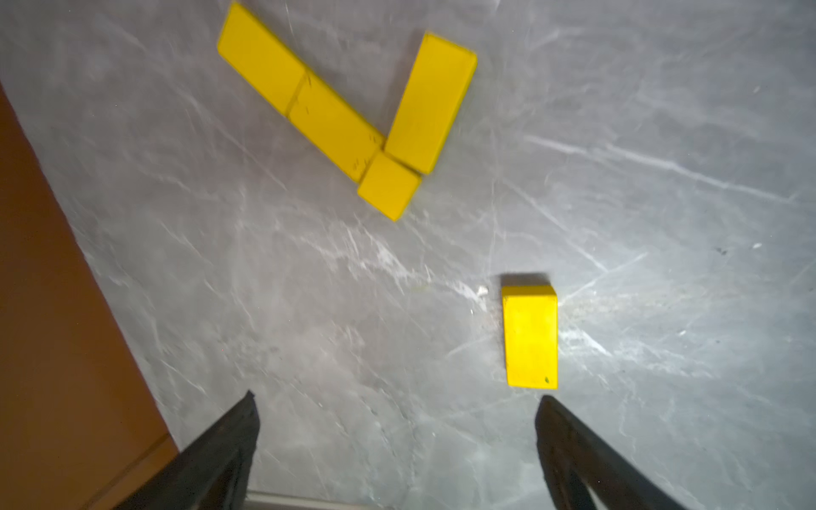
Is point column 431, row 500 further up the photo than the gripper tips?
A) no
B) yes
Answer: A
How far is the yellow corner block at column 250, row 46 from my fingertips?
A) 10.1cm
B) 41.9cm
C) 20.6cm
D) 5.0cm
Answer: C
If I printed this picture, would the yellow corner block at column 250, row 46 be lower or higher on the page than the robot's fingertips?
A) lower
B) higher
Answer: B
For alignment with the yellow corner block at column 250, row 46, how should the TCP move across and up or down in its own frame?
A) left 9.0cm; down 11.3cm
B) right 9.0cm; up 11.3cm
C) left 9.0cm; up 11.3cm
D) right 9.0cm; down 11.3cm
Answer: C
